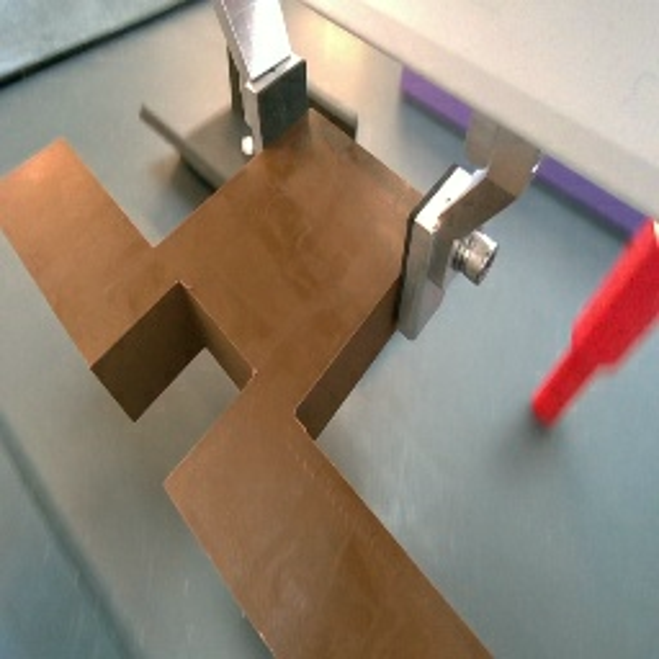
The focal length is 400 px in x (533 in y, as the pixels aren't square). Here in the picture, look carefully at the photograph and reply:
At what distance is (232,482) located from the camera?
99 millimetres

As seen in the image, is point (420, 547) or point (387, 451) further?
point (387, 451)

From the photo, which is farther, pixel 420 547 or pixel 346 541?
pixel 420 547

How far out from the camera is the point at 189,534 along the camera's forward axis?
0.602 feet

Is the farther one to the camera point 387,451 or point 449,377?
point 449,377

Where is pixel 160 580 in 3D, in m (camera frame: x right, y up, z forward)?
(-0.070, -0.083, 0.174)

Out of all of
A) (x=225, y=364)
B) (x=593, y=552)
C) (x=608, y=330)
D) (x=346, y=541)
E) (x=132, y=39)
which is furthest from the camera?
(x=132, y=39)

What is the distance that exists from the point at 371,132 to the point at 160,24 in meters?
0.236

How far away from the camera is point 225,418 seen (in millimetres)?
106

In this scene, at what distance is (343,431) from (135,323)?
4.87 inches

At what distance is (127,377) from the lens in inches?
4.93

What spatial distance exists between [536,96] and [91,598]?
199mm

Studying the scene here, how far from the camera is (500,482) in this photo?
20.5 centimetres

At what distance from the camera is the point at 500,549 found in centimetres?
18.9

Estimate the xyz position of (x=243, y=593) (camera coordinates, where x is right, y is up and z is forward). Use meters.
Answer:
(-0.017, -0.044, 0.088)

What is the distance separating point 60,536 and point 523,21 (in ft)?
0.713

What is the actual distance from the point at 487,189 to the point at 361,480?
134mm

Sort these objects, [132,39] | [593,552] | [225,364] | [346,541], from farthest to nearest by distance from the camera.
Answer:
[132,39] > [593,552] > [225,364] > [346,541]

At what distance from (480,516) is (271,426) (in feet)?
0.455

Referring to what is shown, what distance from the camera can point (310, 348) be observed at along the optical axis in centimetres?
11.4

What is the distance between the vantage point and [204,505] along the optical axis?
0.315 feet

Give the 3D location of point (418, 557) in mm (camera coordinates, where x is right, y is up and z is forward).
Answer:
(45, -80, 185)

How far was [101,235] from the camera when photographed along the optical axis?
13.1 centimetres
